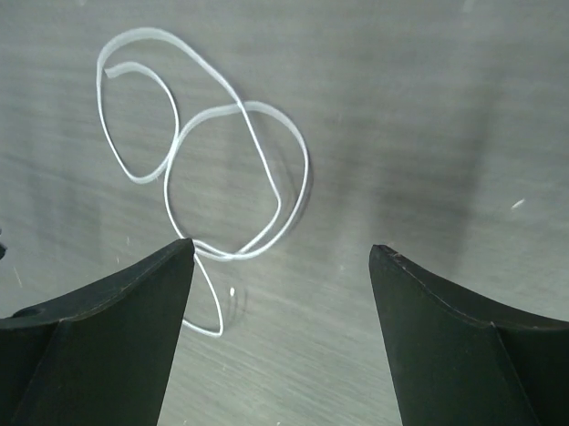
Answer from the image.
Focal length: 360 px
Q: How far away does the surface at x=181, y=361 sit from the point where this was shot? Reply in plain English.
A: The distance from the camera to the surface at x=181, y=361 is 0.280 meters.
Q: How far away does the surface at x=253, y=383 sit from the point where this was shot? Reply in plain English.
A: The distance from the camera to the surface at x=253, y=383 is 0.248 meters.
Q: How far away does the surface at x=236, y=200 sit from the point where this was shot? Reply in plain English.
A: The distance from the camera to the surface at x=236, y=200 is 0.228 meters.
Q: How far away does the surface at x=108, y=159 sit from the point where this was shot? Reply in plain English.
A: The distance from the camera to the surface at x=108, y=159 is 0.278 meters.
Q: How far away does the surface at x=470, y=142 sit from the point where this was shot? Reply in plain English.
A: The distance from the camera to the surface at x=470, y=142 is 0.162 meters.
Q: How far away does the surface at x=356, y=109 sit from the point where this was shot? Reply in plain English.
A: The distance from the camera to the surface at x=356, y=109 is 0.183 meters.
